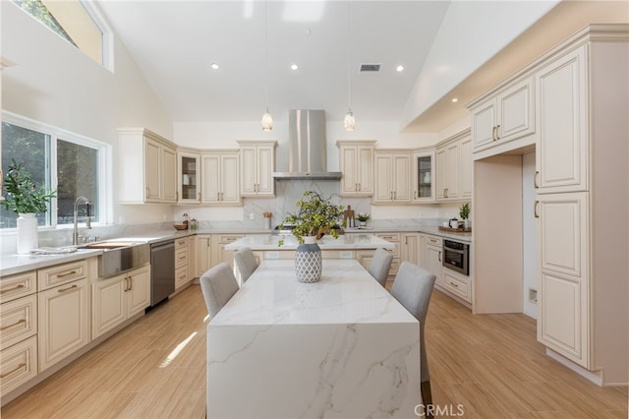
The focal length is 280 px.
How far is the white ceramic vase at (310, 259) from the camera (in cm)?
179.6
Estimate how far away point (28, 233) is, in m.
2.299
